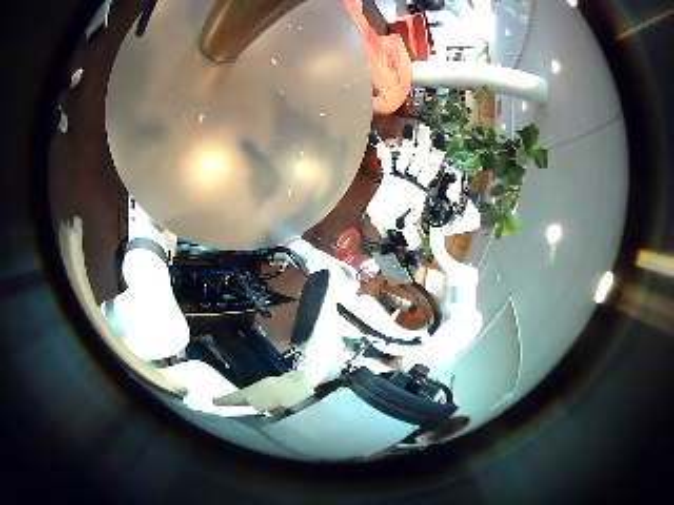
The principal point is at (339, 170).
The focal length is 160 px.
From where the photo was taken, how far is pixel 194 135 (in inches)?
9.54

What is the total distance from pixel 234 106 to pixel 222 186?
18.1 centimetres

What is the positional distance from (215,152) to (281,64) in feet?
0.88

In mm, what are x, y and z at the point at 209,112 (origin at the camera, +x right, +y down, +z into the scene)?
(-265, -118, 255)

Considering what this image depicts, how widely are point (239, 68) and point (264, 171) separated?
25.6cm

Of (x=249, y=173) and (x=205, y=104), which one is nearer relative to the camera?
(x=205, y=104)

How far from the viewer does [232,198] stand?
0.34m

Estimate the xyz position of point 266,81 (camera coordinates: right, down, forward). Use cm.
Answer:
(-17.6, -21.6, 33.1)

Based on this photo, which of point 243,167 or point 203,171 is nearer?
point 203,171

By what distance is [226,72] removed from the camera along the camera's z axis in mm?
254

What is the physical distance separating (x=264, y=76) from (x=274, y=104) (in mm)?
73

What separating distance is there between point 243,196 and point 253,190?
0.104 feet

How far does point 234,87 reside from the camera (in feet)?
0.92

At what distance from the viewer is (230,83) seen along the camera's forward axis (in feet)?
0.88

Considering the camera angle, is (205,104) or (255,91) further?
(255,91)

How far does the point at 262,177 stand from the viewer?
389 mm

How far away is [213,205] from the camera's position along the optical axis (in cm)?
29.7

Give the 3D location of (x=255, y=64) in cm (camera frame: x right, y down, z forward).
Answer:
(-19.3, -24.6, 29.8)

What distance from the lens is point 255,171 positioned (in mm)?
371

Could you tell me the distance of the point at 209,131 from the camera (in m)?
0.26

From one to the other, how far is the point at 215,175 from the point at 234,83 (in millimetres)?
206
